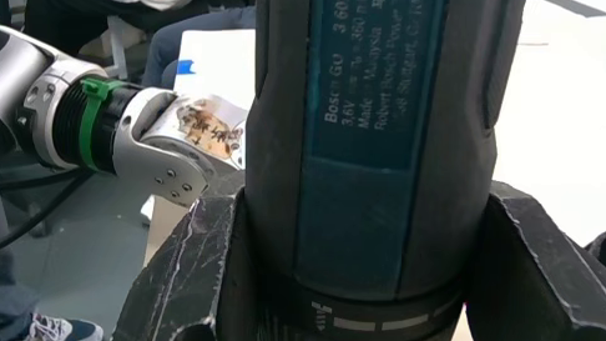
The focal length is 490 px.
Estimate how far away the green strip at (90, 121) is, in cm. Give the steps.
Real span ≈ 4.4 cm
Opposite edges: (80, 153), (103, 80)
Span in pixels = √((103 − 80)² + (153 − 80)²) = 77 px
Distance from the camera = focal length × real span / span in pixels = 490 × 4.4 / 77 = 28.0 cm
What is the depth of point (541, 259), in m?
0.06
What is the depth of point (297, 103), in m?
0.06
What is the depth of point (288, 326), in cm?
7.8
